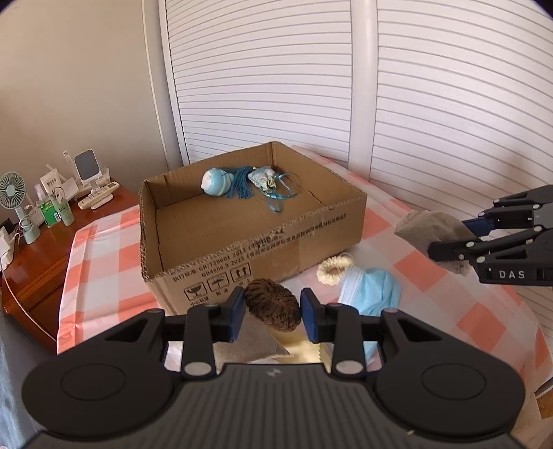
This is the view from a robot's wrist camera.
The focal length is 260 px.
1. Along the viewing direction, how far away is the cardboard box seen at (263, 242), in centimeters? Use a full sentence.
The depth of the cardboard box seen at (263, 242) is 23.3 cm.
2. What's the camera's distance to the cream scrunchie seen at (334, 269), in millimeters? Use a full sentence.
Relative to the camera, the cream scrunchie seen at (334, 269) sits at a depth of 282 mm.
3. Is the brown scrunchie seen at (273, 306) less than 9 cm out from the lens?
nope
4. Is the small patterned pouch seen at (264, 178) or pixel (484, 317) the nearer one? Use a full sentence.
Of the small patterned pouch seen at (264, 178) and pixel (484, 317), the shallower in depth is pixel (484, 317).
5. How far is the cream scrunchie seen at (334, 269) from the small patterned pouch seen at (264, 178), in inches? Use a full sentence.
The vector from the cream scrunchie seen at (334, 269) to the small patterned pouch seen at (264, 178) has a length of 7.8 in.
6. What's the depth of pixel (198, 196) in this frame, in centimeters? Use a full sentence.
Seen from the camera, pixel (198, 196) lies at a depth of 42.9 cm.
